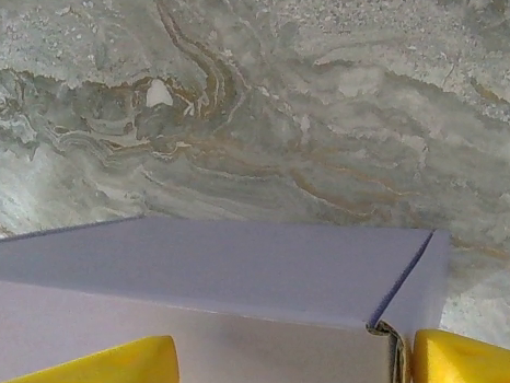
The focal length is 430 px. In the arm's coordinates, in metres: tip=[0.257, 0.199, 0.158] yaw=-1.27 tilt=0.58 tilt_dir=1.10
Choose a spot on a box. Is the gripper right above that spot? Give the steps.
Box: pixel (293, 320)
Spot straight below the gripper: (302, 345)
Gap right in the image ≈ -0.002 m
Gap up in the image ≈ 0.006 m
Image right, in the arm's axes = (cos(yaw), sin(yaw)) = (cos(-1.27), sin(-1.27)) = (0.296, -0.955)
Image up, in the arm's axes = (-sin(yaw), cos(yaw)) = (0.955, 0.296)
Move = gap right × image right + gap up × image up = -0.002 × (0.296, -0.955) + 0.006 × (0.955, 0.296) = (0.005, 0.004) m
Goal = tip + move = (0.257, 0.199) + (0.005, 0.004) = (0.262, 0.203) m
Length of the move = √(0.005² + 0.004²) = 0.006 m
Lined up (within 0.02 m)? 0.006 < 0.02, so yes
